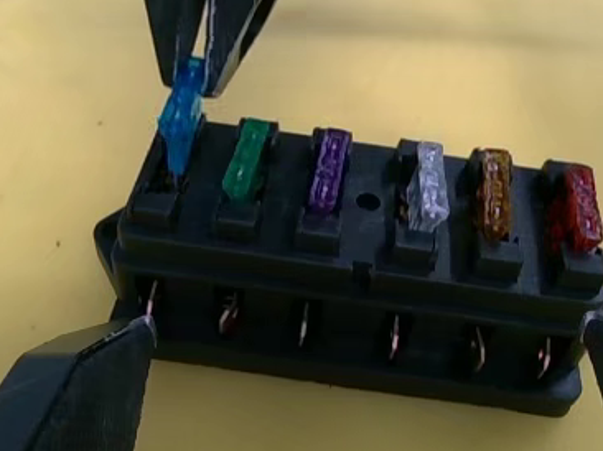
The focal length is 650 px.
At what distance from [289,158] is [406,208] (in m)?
0.027

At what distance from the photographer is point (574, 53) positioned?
0.216m

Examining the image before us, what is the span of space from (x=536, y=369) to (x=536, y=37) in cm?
13.6

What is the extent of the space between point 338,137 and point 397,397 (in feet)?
0.174

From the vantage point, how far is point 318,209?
119mm

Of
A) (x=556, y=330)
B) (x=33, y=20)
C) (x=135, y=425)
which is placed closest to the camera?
(x=135, y=425)

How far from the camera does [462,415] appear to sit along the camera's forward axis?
128mm

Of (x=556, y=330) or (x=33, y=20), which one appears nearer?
(x=556, y=330)

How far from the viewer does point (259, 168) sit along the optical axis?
5.00 inches

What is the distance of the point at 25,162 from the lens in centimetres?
16.8

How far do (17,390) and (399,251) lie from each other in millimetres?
67

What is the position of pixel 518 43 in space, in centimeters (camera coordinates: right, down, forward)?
(7.1, -5.9, 21.8)

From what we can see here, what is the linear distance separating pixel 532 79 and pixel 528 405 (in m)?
0.115

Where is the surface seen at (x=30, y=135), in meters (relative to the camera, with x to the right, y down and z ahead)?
(-0.072, -0.024, 0.175)

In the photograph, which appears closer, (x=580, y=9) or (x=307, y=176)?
(x=307, y=176)

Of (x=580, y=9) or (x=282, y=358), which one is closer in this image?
(x=282, y=358)

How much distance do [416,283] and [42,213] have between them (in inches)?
3.65

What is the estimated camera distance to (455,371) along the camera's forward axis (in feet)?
0.413

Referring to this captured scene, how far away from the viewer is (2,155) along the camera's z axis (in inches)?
6.67

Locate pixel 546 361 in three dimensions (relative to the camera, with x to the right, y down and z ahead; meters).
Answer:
(0.046, 0.026, 0.122)

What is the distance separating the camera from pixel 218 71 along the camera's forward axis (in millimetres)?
119

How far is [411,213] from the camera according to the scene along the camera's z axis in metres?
0.120

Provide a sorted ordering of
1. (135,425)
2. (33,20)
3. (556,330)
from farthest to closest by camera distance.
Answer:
(33,20)
(556,330)
(135,425)
